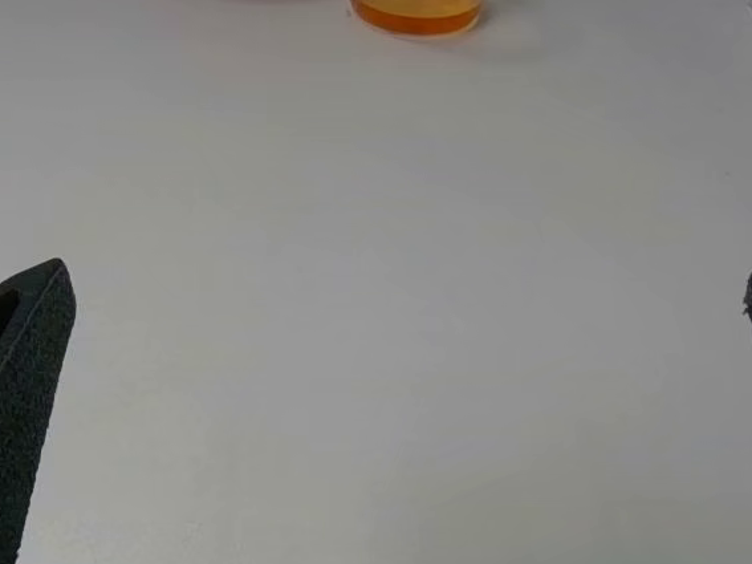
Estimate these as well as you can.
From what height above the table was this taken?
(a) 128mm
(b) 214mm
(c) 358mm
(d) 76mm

b

